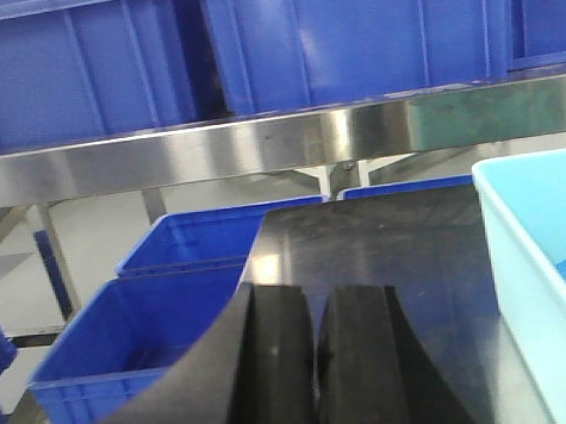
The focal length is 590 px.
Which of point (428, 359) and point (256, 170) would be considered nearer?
point (428, 359)

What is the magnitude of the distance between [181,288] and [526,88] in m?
0.752

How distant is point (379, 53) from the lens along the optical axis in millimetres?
639

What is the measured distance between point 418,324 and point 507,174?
11.4 cm

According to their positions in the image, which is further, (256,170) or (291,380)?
(256,170)

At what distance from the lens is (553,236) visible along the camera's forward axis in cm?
37.8

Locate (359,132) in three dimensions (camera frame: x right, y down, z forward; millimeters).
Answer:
(80, -83, 608)

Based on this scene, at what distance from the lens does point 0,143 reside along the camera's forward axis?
693mm

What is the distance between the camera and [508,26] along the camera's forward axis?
62.9cm

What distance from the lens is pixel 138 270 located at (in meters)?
1.149

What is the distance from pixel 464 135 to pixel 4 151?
0.507 meters

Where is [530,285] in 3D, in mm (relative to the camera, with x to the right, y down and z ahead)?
(115, 34, 272)

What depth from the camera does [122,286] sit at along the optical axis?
1.128m

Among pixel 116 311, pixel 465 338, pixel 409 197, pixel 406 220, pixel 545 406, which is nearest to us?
pixel 545 406

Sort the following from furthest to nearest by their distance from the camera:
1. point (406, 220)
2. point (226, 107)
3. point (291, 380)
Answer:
point (226, 107) → point (406, 220) → point (291, 380)

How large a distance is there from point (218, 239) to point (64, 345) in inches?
22.07

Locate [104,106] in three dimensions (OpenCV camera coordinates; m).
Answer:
(-0.202, -0.120, 0.669)

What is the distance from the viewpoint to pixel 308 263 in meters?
0.511

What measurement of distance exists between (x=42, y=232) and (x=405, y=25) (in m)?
1.115

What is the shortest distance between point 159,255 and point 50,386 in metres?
0.535

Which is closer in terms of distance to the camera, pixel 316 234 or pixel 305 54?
pixel 316 234

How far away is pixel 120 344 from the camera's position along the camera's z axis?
110.1 cm

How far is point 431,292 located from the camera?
0.430m
